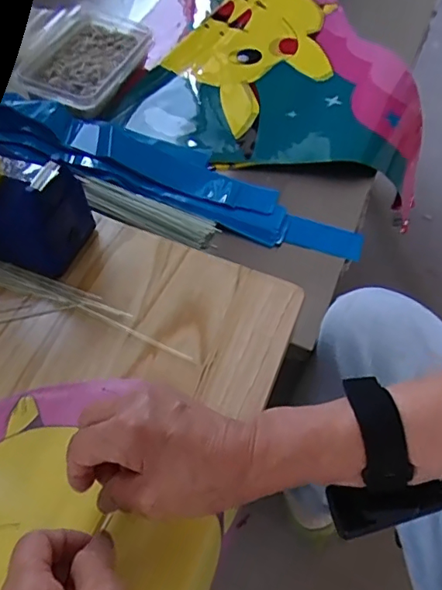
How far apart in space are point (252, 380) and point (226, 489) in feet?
0.45

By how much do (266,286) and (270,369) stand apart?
0.274 feet

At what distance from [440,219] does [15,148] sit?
0.96 metres

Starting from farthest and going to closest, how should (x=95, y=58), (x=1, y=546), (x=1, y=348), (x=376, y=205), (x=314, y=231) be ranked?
(x=376, y=205) > (x=95, y=58) > (x=314, y=231) > (x=1, y=348) > (x=1, y=546)

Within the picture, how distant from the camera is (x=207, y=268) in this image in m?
0.48

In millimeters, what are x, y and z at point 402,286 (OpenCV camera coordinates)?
(392, -19, 1103)

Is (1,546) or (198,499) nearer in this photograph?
(198,499)

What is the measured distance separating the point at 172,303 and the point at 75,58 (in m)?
0.41

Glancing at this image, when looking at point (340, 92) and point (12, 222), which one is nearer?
point (12, 222)

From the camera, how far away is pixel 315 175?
62.1cm

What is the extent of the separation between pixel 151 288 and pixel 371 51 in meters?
0.50

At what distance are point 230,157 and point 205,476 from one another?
0.43m

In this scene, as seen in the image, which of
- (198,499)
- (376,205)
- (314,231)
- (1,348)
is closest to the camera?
(198,499)

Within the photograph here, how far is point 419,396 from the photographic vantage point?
0.29m

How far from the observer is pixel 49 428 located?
389 millimetres

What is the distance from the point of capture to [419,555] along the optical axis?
1.276 feet

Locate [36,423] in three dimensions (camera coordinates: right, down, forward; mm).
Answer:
(-144, 100, 395)

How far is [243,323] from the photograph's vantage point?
1.478 ft

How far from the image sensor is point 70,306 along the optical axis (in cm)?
44.6

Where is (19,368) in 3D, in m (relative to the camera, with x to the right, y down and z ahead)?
(-0.167, 0.061, 0.421)

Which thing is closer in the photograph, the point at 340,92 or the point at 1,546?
the point at 1,546

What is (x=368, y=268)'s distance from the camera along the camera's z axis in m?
1.08

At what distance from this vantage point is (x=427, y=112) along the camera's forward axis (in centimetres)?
142.8
